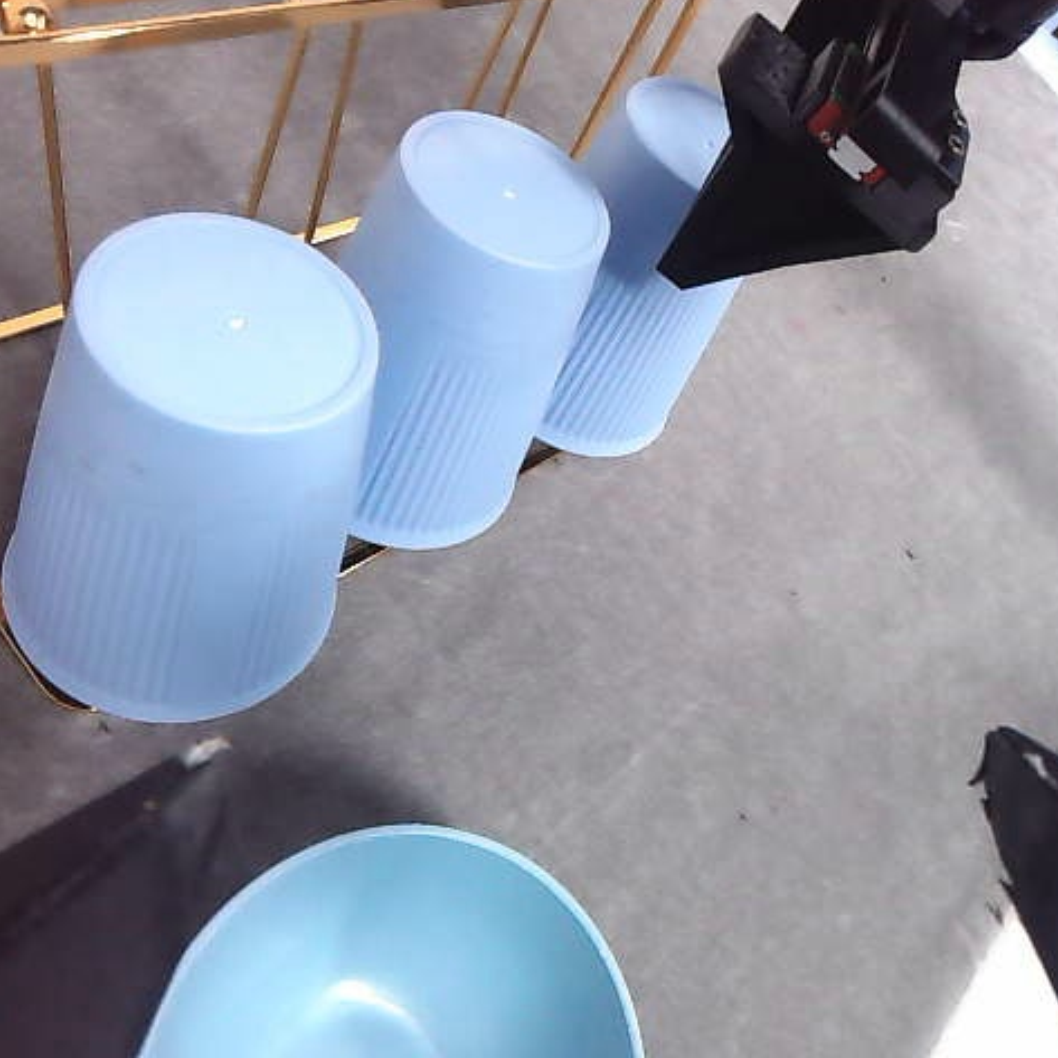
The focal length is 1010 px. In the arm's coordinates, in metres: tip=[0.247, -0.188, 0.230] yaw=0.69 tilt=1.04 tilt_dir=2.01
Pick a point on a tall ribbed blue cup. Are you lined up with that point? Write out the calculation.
Tall ribbed blue cup: at (643, 336)
Where the gripper would land if it went straight down: (320, 1052)
Gap right in the image ~ 0.054 m
Gap up in the image ~ 0.196 m
Image right, in the arm's axes = (cos(yaw), sin(yaw)) = (cos(0.69), sin(0.69)) = (0.771, 0.637)
Image up, in the arm's axes = (-sin(yaw), cos(yaw)) = (-0.637, 0.771)
Move = gap right * image right + gap up * image up = 0.054 * (0.771, 0.637) + 0.196 * (-0.637, 0.771) = (-0.083, 0.186) m
Goal = tip + move = (0.247, -0.188) + (-0.083, 0.186) = (0.164, -0.002) m
Distance to move = sqrt((-0.083)**2 + 0.186**2) = 0.204 m
Lined up (within 0.02 m)? 0.204 >= 0.02, so no
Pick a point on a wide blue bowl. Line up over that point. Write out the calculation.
Wide blue bowl: at (390, 940)
Where the gripper would land if it went straight down: (320, 1052)
Gap right in the image ~ 0.011 m
Gap up in the image ~ 0.025 m
Image right, in the arm's axes = (cos(yaw), sin(yaw)) = (cos(0.69), sin(0.69)) = (0.771, 0.637)
Image up, in the arm's axes = (-sin(yaw), cos(yaw)) = (-0.637, 0.771)
Move = gap right * image right + gap up * image up = 0.011 * (0.771, 0.637) + 0.025 * (-0.637, 0.771) = (-0.007, 0.026) m
Goal = tip + move = (0.247, -0.188) + (-0.007, 0.026) = (0.240, -0.162) m
Distance to move = sqrt((-0.007)**2 + 0.026**2) = 0.027 m
Lined up before moving (within 0.02 m)? 0.027 >= 0.02, so no
